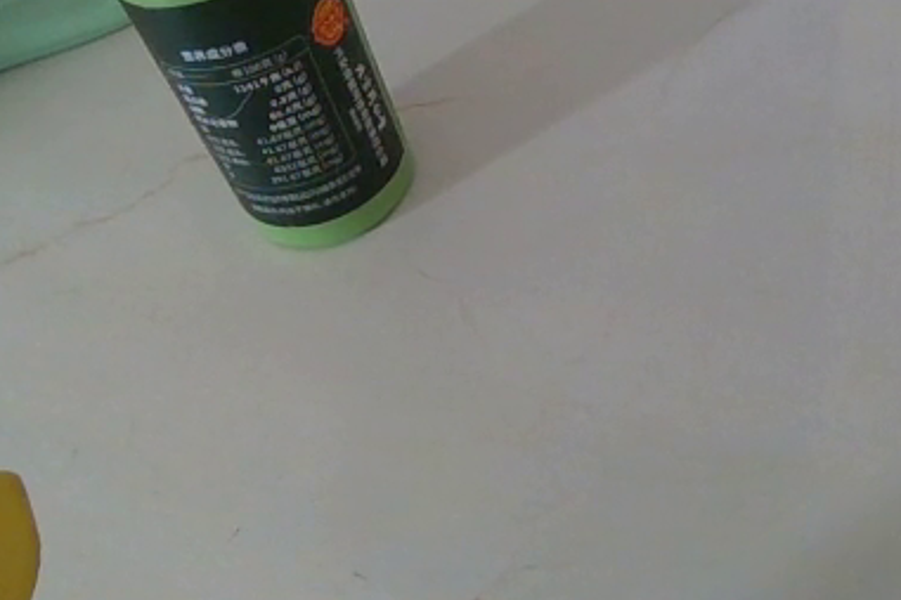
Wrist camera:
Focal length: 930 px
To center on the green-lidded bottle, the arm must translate left.
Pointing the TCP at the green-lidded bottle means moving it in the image up.
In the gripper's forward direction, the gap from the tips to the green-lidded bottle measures 12.9 cm.
